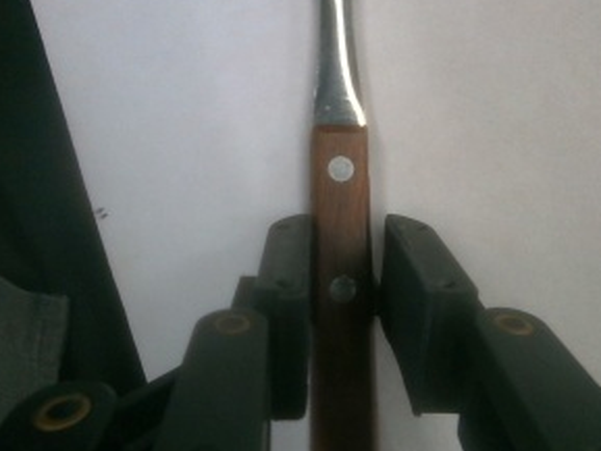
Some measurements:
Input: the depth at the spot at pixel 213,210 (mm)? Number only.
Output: 114
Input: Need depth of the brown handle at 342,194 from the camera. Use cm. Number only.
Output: 9.1
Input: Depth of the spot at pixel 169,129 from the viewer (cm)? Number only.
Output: 11.5
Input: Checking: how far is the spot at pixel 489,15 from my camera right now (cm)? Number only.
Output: 11.4
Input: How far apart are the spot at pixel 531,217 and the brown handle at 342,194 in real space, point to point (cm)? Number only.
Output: 5.4
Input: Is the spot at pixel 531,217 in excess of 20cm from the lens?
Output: No.
